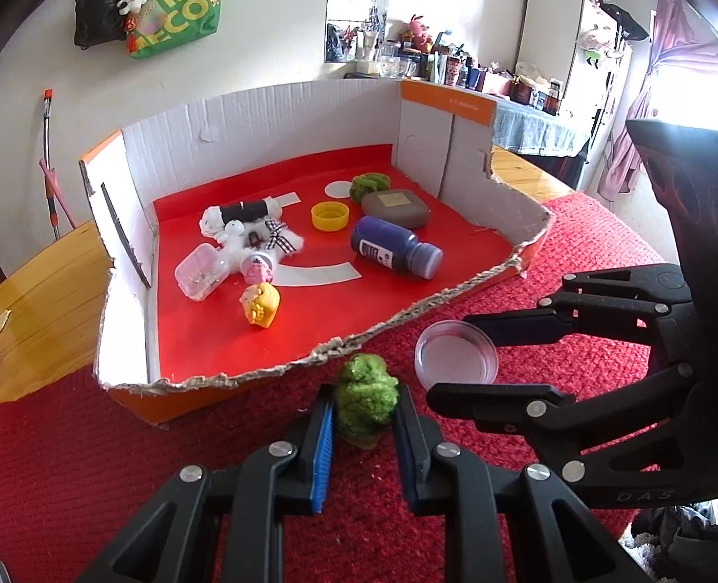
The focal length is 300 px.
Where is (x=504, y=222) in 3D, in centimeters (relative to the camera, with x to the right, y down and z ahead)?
(11.8, -5.9, 22.1)

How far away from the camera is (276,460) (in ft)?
0.228

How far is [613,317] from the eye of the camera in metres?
0.101

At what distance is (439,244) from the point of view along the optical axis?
0.724 feet

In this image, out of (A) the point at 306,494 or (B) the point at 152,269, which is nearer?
(A) the point at 306,494

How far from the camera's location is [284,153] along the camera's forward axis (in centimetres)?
26.7

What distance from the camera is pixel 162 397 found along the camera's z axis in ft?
0.321

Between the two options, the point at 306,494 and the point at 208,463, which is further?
the point at 208,463

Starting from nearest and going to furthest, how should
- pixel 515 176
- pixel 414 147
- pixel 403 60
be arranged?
pixel 414 147
pixel 515 176
pixel 403 60

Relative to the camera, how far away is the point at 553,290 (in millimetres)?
203

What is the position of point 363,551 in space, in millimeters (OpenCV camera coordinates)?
(1, 106, 88)

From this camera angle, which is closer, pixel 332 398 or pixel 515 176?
pixel 332 398

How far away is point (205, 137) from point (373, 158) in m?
0.179

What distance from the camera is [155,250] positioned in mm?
215

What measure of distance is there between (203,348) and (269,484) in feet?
0.362

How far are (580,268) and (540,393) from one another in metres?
0.215

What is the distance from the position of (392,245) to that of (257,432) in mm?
133

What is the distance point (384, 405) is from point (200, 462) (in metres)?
0.093

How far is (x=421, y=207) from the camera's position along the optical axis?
229 millimetres

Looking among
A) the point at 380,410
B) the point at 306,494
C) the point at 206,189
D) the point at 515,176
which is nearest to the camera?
the point at 306,494

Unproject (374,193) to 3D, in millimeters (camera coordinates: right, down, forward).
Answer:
(13, -84, 247)

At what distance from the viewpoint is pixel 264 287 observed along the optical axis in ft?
0.502

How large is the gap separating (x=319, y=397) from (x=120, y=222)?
177mm
